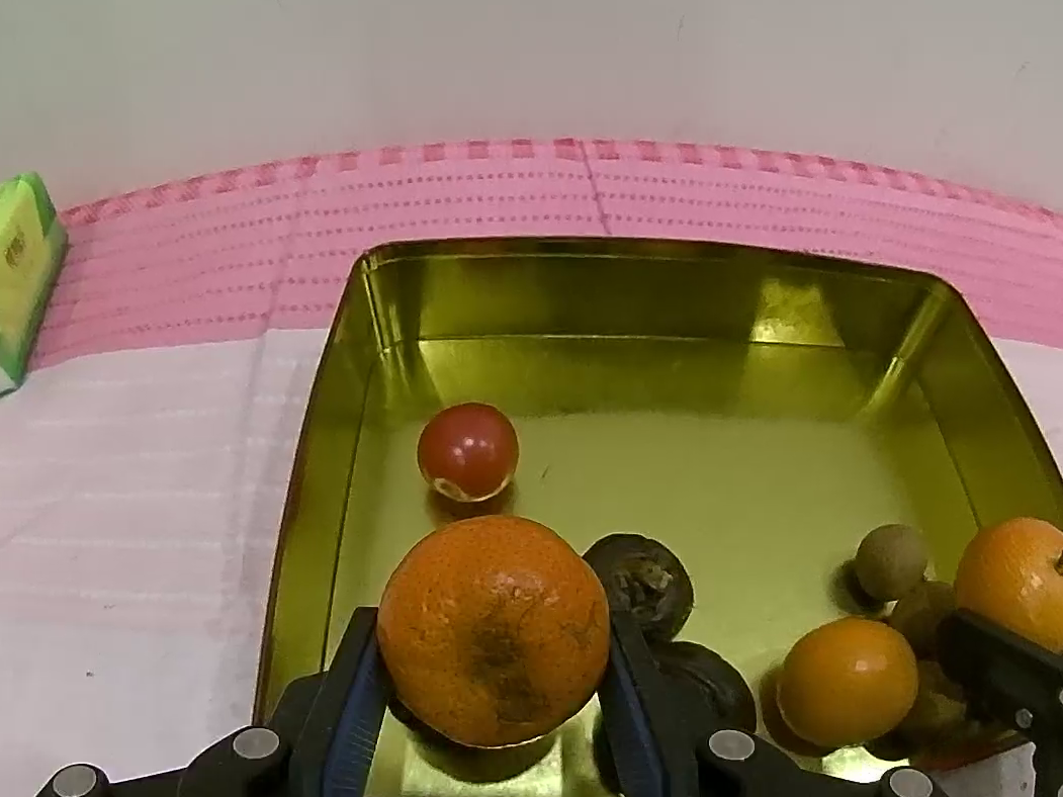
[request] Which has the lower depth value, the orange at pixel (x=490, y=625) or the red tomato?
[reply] The orange.
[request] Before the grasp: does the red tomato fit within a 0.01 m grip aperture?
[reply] No.
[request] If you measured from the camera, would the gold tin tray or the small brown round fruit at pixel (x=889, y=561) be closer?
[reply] The small brown round fruit.
